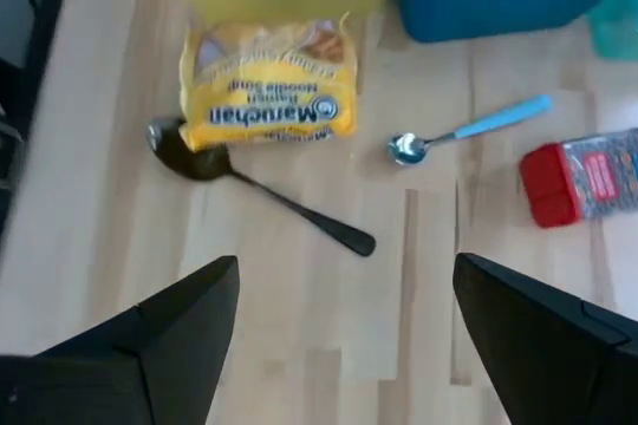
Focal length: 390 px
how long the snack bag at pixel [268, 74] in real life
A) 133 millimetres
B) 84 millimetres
A)
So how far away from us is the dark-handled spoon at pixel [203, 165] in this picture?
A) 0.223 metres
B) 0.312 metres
B)
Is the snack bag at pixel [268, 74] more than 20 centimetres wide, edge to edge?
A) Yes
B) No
B)
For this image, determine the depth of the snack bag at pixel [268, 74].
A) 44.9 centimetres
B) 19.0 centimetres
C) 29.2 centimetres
C)
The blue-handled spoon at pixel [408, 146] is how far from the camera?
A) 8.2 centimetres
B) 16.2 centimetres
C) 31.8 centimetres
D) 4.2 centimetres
C)
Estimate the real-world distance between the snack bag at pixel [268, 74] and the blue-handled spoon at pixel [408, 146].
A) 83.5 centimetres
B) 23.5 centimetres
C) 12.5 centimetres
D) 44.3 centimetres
C)
